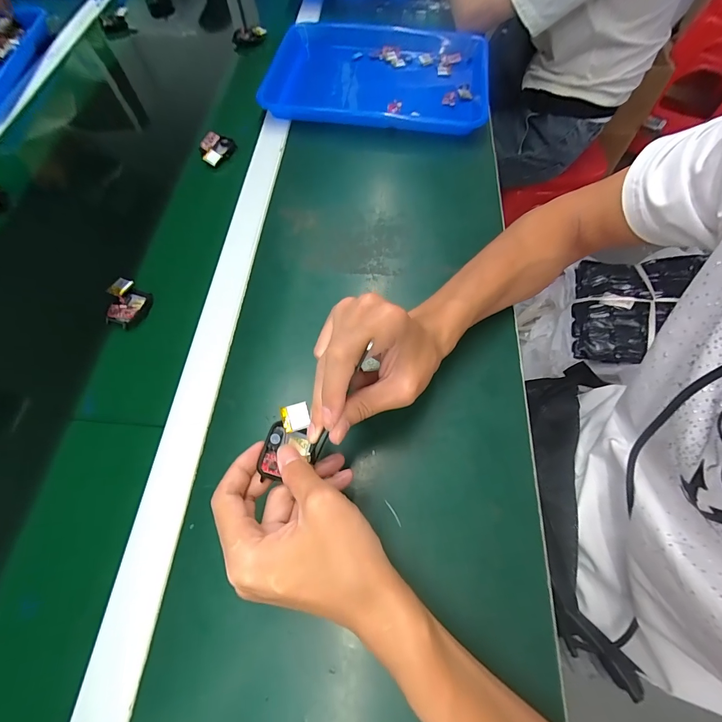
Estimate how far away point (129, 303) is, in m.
0.38
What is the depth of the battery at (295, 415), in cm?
27.1
